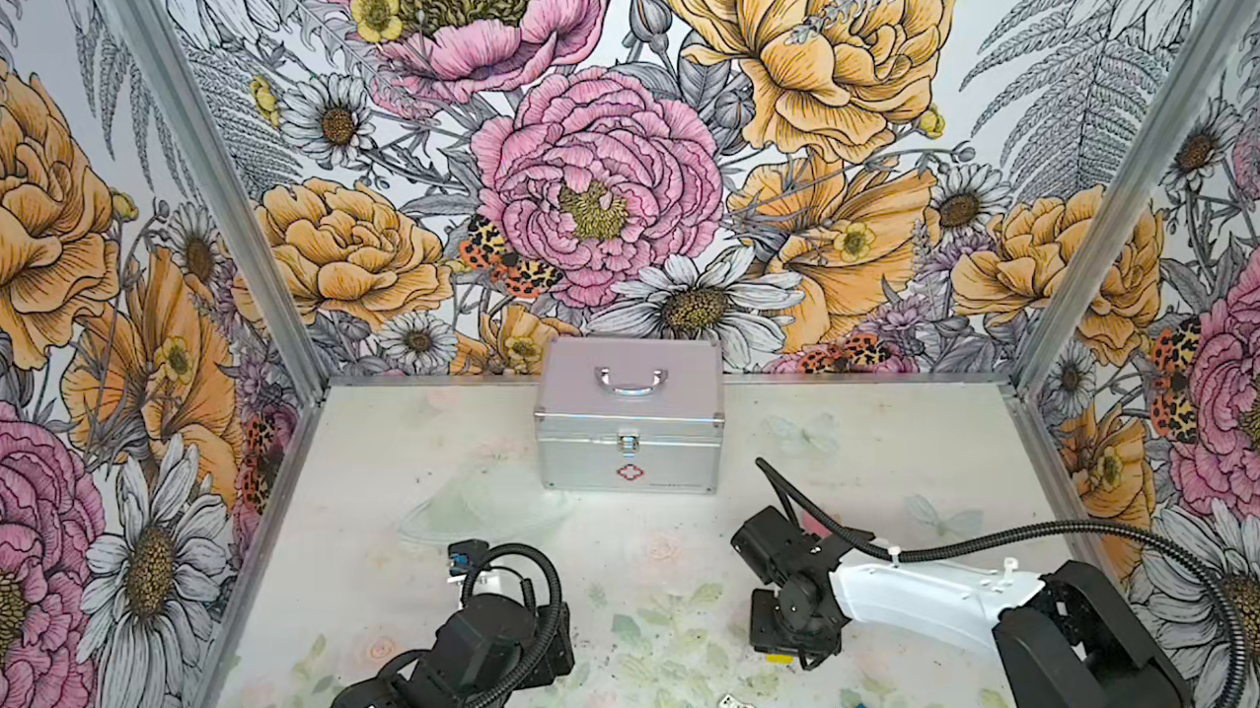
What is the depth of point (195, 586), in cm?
95.4
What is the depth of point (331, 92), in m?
0.917
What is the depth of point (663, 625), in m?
0.963
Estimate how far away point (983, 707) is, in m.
0.898
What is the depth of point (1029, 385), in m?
1.268
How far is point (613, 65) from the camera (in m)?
0.900
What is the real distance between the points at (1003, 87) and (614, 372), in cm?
59.7
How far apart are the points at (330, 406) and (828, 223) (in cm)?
82.8
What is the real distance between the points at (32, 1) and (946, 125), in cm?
98.6
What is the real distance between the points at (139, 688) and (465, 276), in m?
0.669
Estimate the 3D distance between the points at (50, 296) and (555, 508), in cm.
61.4
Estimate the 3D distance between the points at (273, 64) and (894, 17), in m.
0.728
